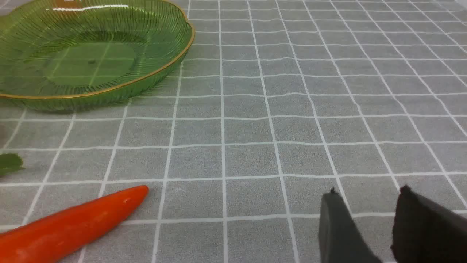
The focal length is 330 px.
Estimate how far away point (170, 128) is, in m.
0.316
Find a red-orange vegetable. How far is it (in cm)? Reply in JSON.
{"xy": [41, 242], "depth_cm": 19.9}
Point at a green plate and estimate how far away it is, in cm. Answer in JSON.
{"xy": [89, 50], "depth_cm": 41.4}
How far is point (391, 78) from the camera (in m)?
0.389
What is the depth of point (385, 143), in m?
0.310
